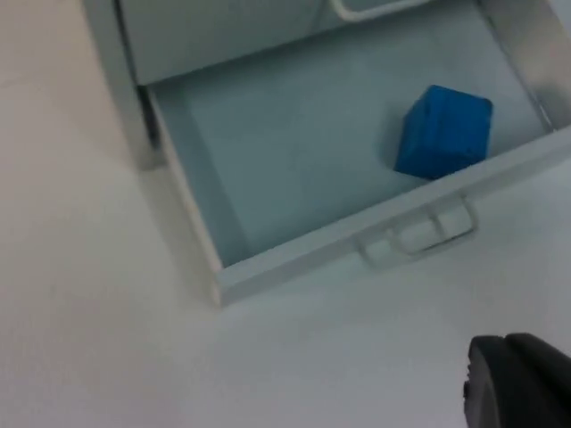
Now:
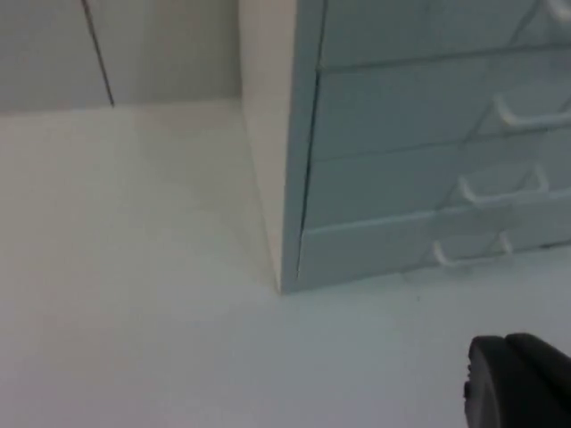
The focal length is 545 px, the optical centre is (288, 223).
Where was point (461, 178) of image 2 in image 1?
out of view
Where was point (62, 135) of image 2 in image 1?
out of view
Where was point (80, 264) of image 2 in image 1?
out of view
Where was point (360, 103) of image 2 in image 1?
out of view
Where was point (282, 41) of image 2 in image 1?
out of view
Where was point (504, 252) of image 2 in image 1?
[388, 82]
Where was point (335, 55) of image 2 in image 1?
out of view
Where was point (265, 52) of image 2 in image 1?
out of view
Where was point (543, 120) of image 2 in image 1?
out of view
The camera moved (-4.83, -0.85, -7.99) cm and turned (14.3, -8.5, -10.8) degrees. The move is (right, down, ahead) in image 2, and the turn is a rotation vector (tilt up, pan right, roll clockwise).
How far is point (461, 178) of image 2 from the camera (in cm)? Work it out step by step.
In image 1: out of view, so can't triangulate
Depth ≈ 42.9 cm
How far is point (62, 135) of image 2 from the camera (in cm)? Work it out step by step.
In image 1: out of view, so can't triangulate
Depth ≈ 62.9 cm
